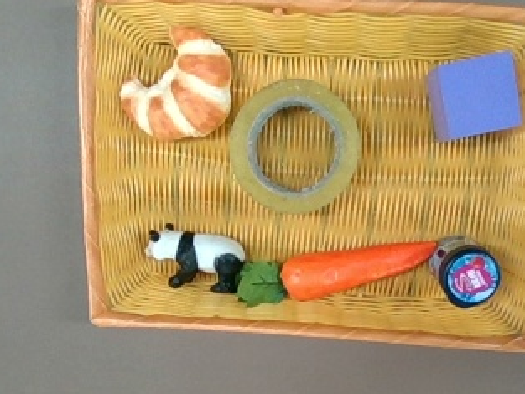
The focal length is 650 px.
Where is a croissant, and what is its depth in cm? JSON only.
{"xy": [178, 86], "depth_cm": 54.7}
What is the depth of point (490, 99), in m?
0.521
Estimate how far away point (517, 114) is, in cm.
52.2
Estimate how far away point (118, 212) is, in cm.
58.7
